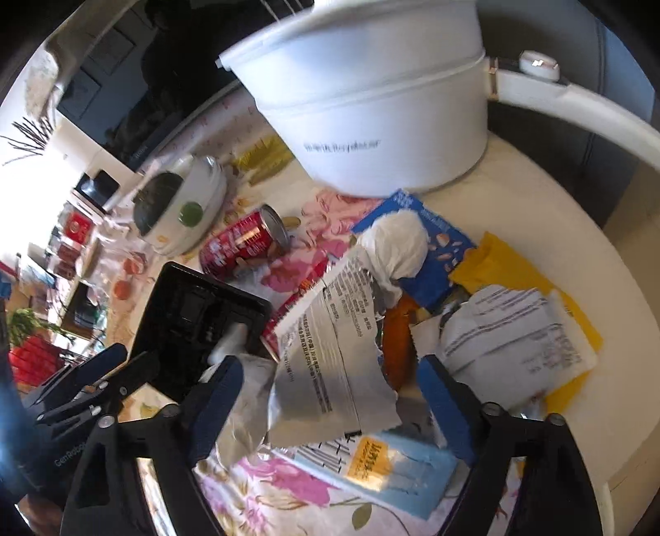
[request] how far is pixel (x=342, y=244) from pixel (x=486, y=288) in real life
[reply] Around 13 cm
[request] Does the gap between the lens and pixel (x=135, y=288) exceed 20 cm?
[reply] Yes
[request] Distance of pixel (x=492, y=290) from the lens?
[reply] Around 12 cm
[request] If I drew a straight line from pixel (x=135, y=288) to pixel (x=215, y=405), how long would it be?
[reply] Around 45 cm
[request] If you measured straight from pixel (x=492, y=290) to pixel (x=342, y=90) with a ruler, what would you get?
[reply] Around 14 cm
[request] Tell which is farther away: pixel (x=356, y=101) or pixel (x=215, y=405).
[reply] Pixel (x=356, y=101)
